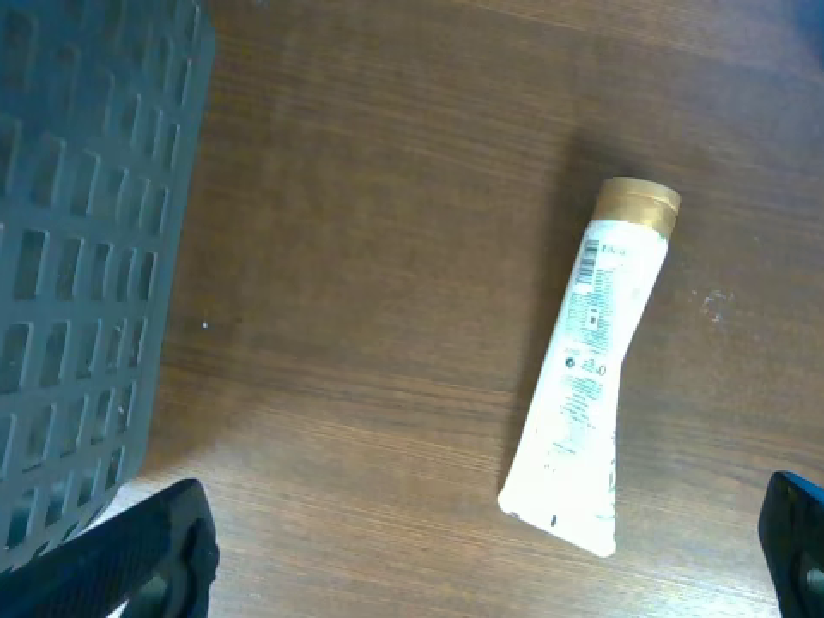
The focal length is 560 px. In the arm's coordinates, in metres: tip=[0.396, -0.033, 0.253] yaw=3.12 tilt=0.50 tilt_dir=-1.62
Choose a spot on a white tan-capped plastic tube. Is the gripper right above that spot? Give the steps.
White tan-capped plastic tube: pixel (560, 483)
Going straight down, the gripper lands at: (483, 379)
Offset right in the picture ≈ 0.045 m
Offset up in the picture ≈ -0.057 m
Picture right, in the arm's axes = (cos(yaw), sin(yaw)) = (cos(3.12), sin(3.12)) = (-1.000, 0.022)
Picture up, in the arm's axes = (-sin(yaw), cos(yaw)) = (-0.022, -1.000)
Move = offset right × picture right + offset up × picture up = 0.045 × (-1.000, 0.022) + (-0.057) × (-0.022, -1.000) = (-0.044, 0.058) m
Target = tip + move = (0.396, -0.033) + (-0.044, 0.058) = (0.352, 0.025) m
Distance to move = √((-0.044)² + 0.058²) = 0.073 m
Lined up (within 0.02 m)? 0.073 ≥ 0.02, so no
